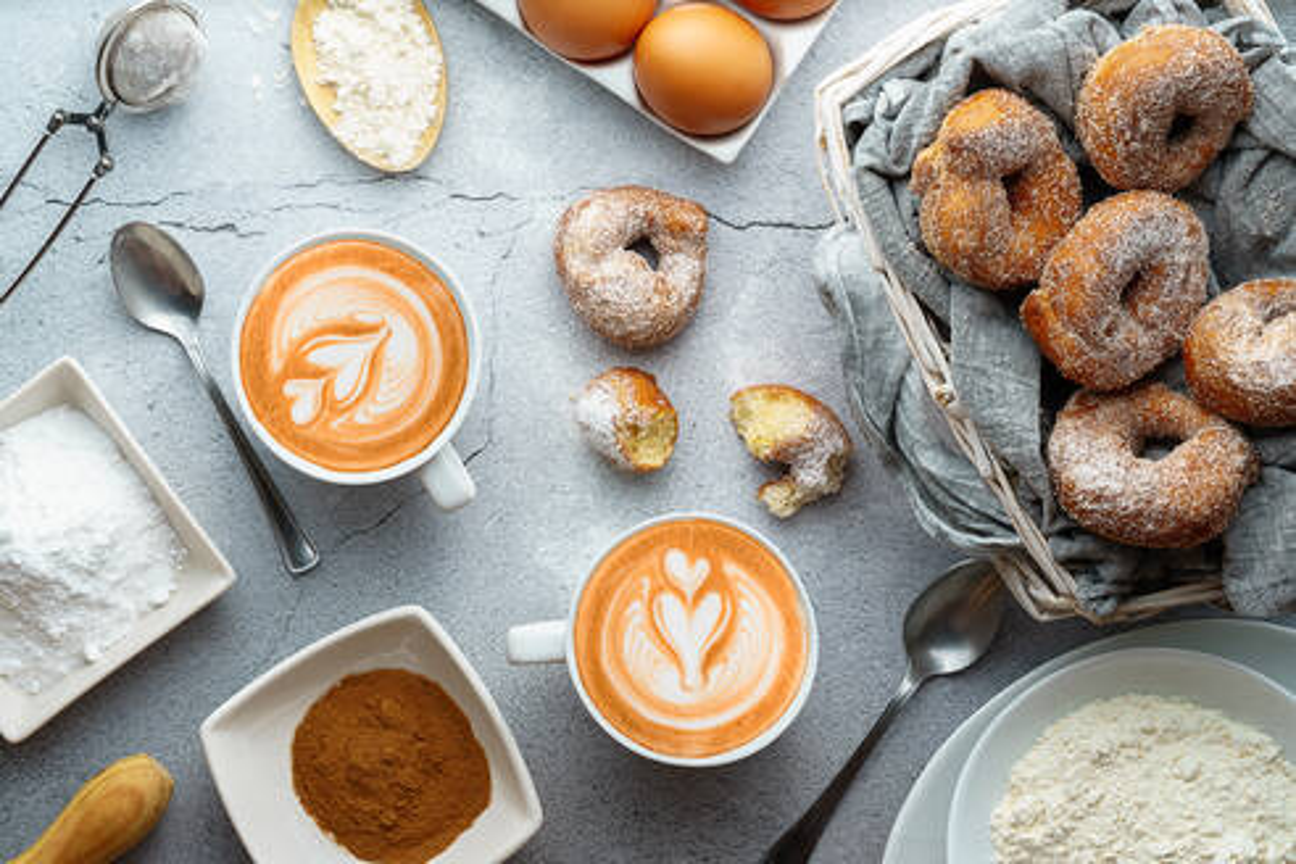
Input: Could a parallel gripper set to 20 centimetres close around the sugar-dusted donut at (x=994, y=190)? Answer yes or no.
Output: Yes.
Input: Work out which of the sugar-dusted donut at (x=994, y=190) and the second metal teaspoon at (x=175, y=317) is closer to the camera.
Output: The sugar-dusted donut.
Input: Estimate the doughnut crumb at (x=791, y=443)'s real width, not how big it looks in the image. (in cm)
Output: 4.5 centimetres.
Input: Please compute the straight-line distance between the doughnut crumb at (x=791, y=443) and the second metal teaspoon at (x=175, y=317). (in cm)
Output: 25.1 centimetres.
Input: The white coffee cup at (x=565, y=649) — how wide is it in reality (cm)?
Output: 9.4 centimetres.
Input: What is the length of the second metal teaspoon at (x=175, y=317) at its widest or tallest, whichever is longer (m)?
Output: 0.155 metres.
